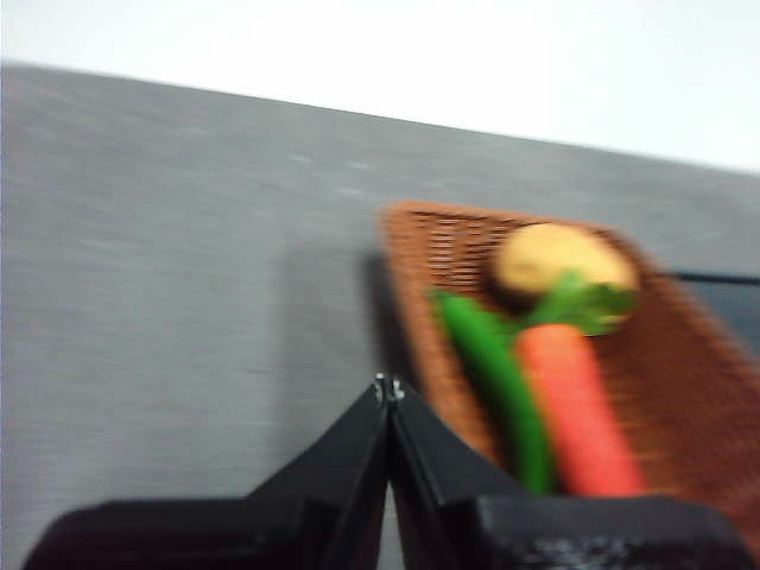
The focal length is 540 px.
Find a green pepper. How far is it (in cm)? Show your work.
Position in the image: (481, 337)
Edges: (462, 295), (551, 485)
Size in pixels = √((551 - 462)² + (485 - 295)²) = 210 px
Physical size ≈ 11.7 cm
Depth = focal length · physical size / size in pixels = 540 · 11.7 / 210 = 30.1 cm
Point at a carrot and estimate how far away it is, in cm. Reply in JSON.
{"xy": [595, 460], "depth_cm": 25.3}
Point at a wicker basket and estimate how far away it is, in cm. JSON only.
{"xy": [682, 382], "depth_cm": 31.6}
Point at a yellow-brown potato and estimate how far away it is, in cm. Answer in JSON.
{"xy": [537, 252], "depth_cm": 34.9}
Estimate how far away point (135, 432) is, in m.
0.25
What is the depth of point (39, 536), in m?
0.20
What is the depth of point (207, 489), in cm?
23.3
